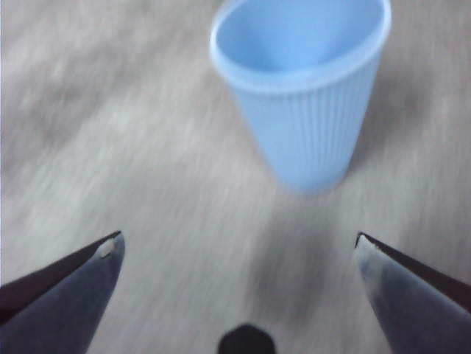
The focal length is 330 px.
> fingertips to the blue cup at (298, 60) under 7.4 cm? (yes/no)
no
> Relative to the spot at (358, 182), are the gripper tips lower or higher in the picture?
lower
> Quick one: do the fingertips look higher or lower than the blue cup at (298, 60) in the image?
lower
